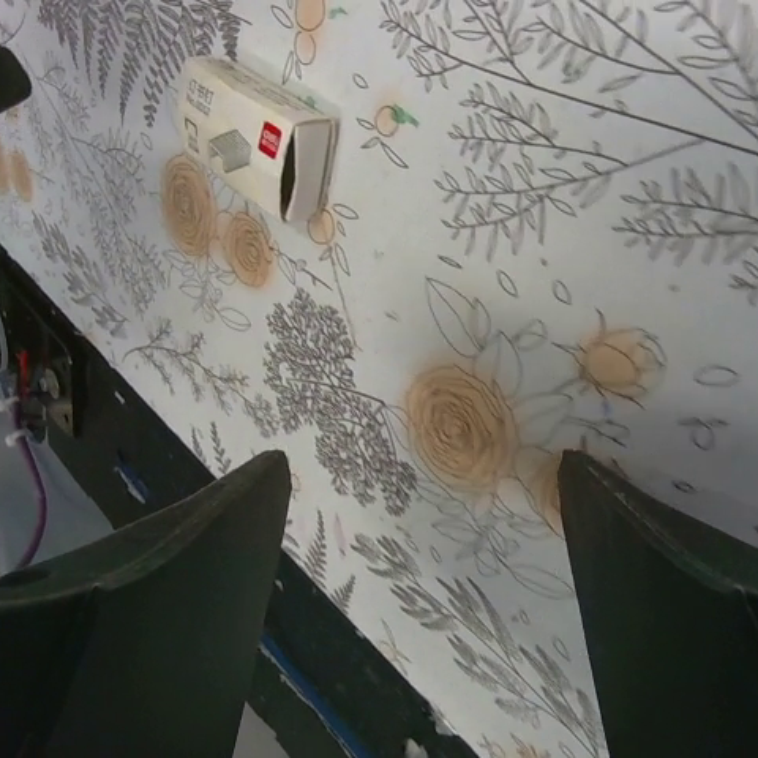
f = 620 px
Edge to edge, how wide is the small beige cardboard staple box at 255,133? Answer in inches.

1.3 inches.

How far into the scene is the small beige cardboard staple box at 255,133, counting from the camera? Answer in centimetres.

17.8 centimetres.

